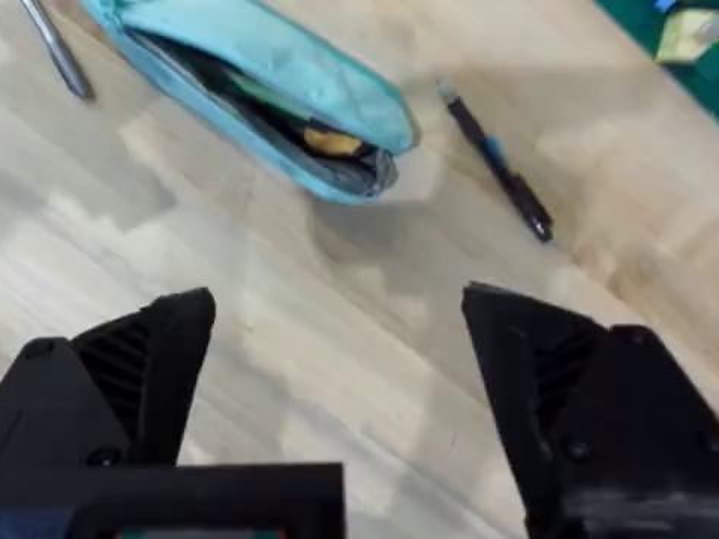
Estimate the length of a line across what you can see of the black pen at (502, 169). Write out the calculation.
Real span ~ 13.9 cm
Endpoints: (442, 84), (551, 238)
Span in pixels = sqrt((551 - 442)**2 + (238 - 84)**2) = 189 px
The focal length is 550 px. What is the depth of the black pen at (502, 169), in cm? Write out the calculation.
Distance from the camera = focal length * real span / span in pixels = 550 * 13.9 / 189 = 40.4 cm
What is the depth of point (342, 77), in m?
0.341
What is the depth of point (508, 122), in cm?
39.9
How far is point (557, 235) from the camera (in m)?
0.416
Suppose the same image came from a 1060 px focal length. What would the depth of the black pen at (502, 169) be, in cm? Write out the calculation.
Distance from the camera = focal length * real span / span in pixels = 1060 * 13.9 / 189 = 78.0 cm
